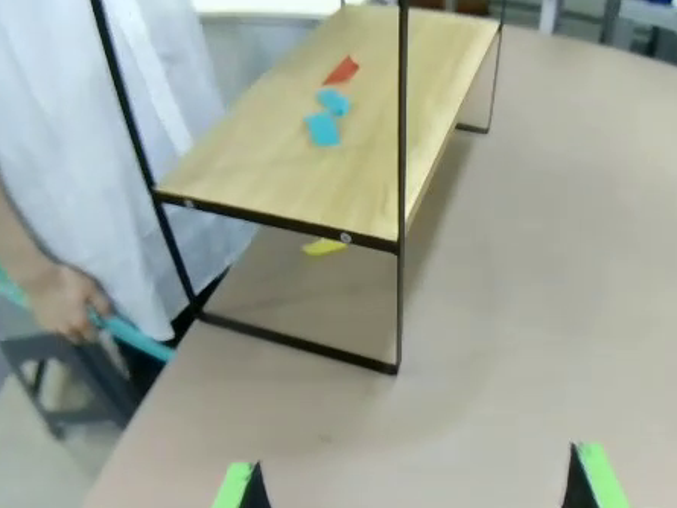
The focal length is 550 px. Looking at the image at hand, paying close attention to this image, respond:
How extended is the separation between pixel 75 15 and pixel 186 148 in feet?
0.775

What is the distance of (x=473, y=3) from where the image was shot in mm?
3026

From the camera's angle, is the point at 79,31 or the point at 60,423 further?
the point at 60,423

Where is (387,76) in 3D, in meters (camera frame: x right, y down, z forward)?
(0.045, -0.170, 0.510)

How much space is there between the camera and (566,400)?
43.2 cm

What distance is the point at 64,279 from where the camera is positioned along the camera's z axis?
63.4 centimetres

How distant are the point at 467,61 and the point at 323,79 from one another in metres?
0.148

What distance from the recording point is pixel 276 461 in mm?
416

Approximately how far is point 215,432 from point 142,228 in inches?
12.71

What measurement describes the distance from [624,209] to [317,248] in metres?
0.366

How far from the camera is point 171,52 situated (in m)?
0.635

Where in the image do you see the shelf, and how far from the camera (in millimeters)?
(344, 142), 434 millimeters

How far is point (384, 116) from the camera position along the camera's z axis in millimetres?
459

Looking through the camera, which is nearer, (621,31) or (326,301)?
(326,301)

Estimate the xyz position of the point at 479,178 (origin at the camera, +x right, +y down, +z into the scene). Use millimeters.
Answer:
(169, -93, 648)

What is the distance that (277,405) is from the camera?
454mm

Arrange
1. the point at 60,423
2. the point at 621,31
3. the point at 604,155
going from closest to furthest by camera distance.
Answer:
the point at 604,155
the point at 60,423
the point at 621,31

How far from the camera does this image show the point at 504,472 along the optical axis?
0.394 metres
